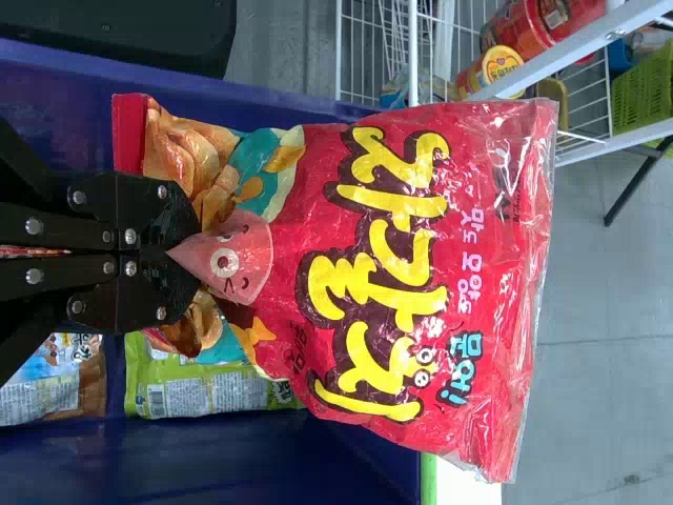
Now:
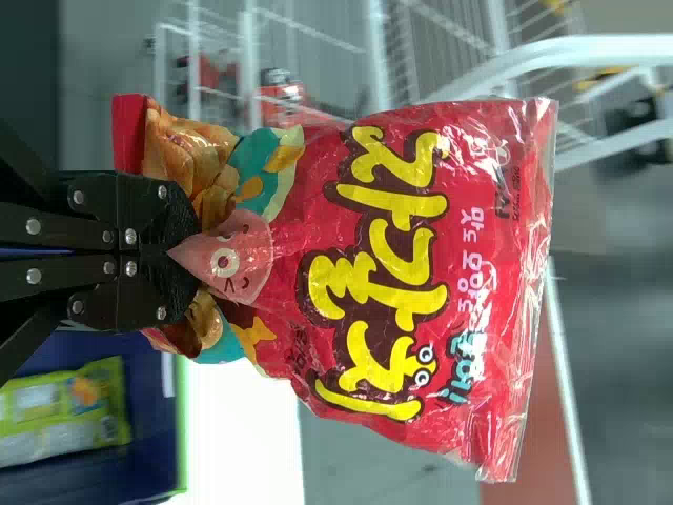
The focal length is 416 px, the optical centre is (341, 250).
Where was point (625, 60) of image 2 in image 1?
out of view
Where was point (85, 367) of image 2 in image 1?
hidden
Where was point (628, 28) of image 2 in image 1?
out of view
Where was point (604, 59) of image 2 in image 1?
out of view
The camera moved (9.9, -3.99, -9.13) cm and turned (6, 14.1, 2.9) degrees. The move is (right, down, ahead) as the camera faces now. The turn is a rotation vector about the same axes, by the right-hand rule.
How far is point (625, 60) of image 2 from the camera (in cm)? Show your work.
In image 1: out of view, so can't triangulate
Depth ~ 28.9 cm
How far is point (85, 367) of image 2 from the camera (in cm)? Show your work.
In image 1: hidden, so can't triangulate
Depth ~ 39.8 cm
